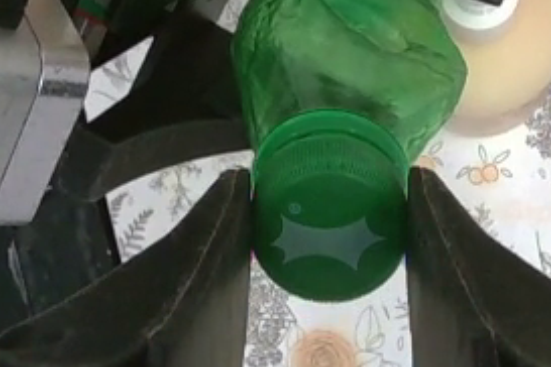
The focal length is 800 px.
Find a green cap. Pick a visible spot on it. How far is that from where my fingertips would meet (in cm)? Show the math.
Where the fingertips would meet: pixel (332, 187), depth ≈ 14.9 cm
Green cap: pixel (332, 172), depth ≈ 13.4 cm
Ahead = object depth − fingertip depth = 13.4 − 14.9 = -1.5 cm
Right of the fingertips ≈ 0.0 cm
Down from the fingertips ≈ -0.4 cm
Distance = √(ahead² + right² + down²) = √((-1.5)² + 0.0² + (-0.4)²) = 1.6 cm
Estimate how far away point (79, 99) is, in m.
0.142
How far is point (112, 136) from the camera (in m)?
0.199
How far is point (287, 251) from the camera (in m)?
0.136
